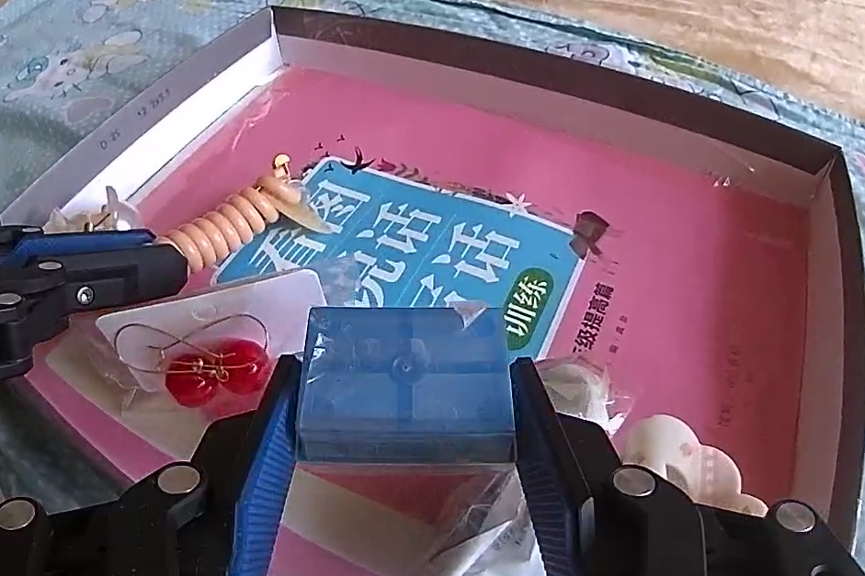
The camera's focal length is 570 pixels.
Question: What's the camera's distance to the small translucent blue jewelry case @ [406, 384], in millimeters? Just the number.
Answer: 105

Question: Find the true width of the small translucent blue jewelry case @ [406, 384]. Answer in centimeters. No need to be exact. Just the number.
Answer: 4

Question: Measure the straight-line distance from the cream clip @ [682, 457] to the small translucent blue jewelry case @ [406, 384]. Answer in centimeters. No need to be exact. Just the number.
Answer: 8

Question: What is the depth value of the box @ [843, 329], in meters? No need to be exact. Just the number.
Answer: 0.14

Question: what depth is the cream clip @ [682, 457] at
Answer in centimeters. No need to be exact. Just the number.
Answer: 12

